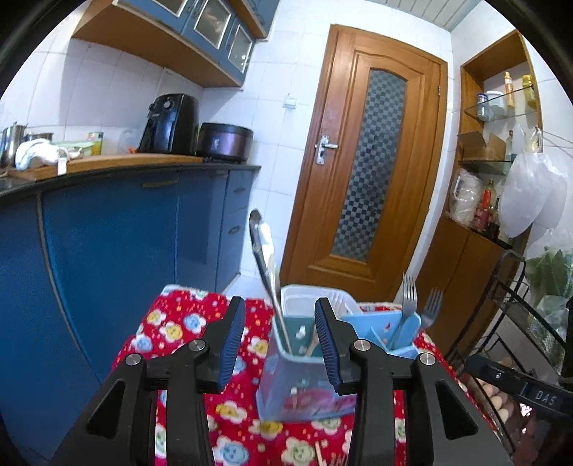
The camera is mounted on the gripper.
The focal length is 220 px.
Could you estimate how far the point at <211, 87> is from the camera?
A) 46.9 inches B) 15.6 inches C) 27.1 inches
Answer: A) 46.9 inches
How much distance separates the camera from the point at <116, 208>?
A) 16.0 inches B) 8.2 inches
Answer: A) 16.0 inches
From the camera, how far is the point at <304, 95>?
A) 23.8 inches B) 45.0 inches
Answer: B) 45.0 inches
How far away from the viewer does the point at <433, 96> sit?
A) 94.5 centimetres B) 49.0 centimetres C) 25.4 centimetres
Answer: A) 94.5 centimetres
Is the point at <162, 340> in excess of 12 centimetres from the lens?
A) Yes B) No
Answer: A) Yes
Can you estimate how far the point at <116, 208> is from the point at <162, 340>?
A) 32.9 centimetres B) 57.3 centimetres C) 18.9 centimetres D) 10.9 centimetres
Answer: A) 32.9 centimetres
